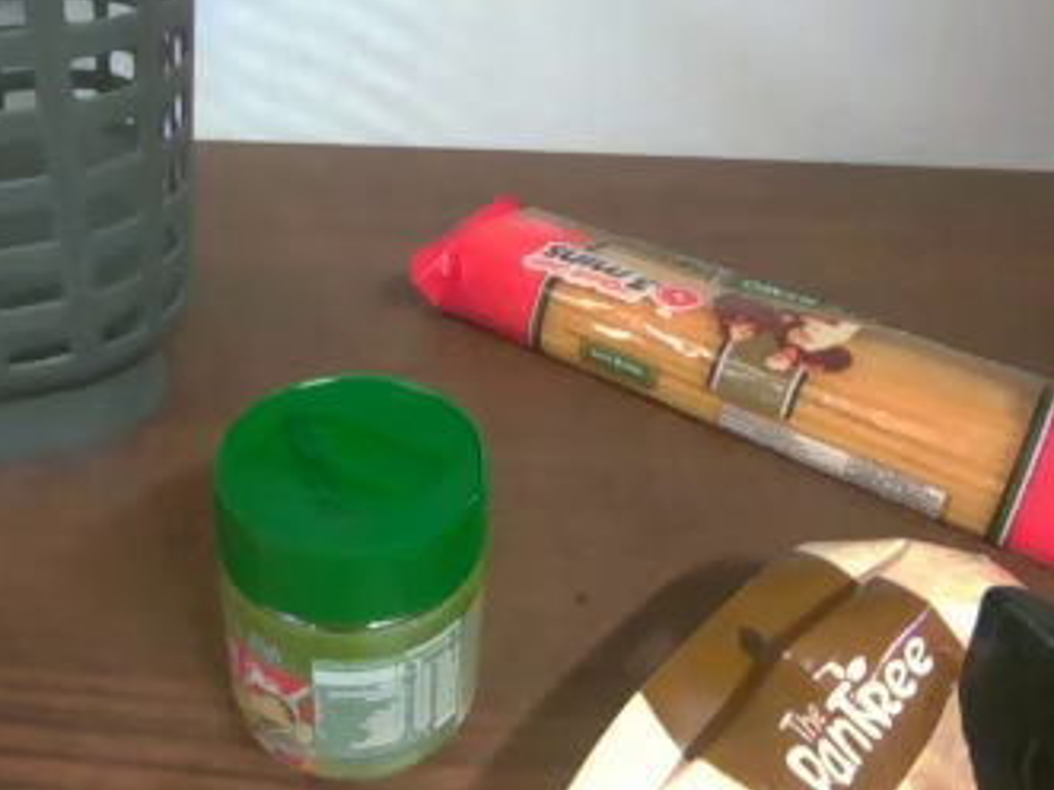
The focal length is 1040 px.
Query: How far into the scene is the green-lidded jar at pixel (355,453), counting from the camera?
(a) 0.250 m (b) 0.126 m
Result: a
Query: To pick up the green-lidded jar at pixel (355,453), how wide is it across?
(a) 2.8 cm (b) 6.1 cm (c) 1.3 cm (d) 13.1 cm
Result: b
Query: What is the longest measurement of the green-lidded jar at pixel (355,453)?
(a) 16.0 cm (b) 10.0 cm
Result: b
